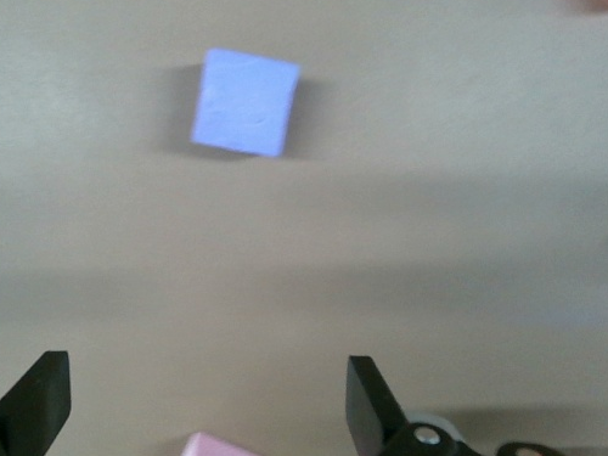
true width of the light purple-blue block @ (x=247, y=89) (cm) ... 5.9
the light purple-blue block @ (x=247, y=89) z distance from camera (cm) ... 30.1
